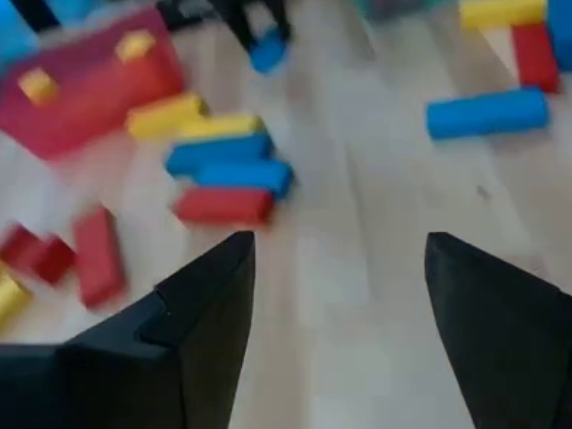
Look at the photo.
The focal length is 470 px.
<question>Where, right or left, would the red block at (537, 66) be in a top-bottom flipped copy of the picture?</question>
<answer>right</answer>
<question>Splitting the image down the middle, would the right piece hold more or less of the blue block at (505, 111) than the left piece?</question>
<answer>more</answer>
